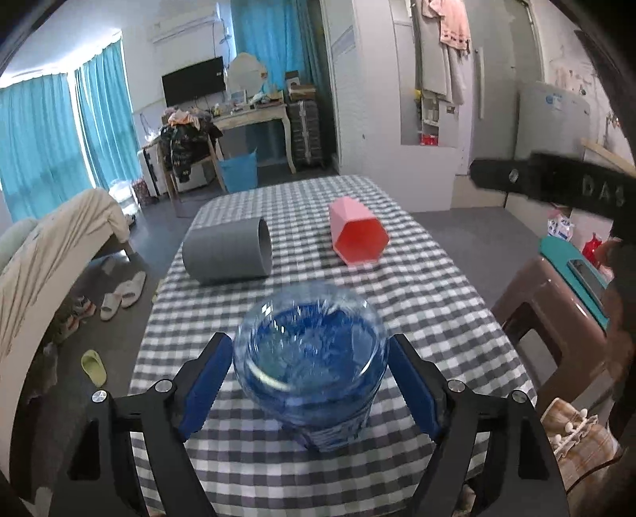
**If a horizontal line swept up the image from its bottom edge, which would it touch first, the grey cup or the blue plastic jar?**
the blue plastic jar

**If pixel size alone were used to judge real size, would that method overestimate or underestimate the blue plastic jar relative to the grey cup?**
overestimate

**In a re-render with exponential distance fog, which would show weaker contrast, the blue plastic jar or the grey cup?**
the grey cup

